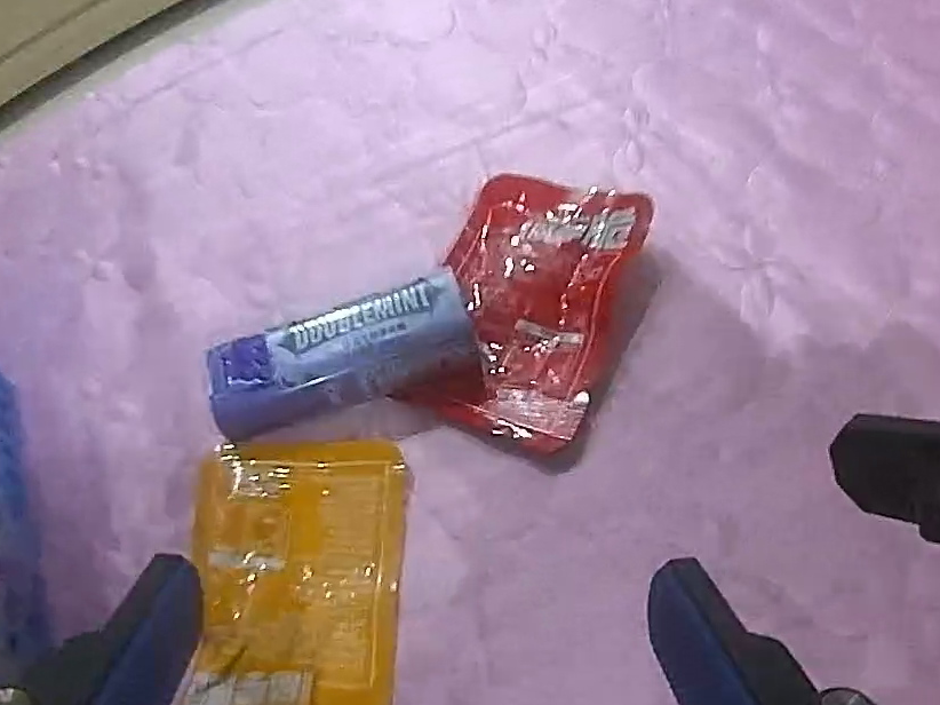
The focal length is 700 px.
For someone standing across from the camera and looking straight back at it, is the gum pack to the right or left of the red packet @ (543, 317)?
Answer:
right
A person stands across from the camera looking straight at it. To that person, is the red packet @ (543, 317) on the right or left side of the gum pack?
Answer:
left
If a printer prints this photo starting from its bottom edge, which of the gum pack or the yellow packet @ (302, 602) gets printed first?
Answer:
the yellow packet
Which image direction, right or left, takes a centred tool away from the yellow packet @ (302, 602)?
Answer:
right
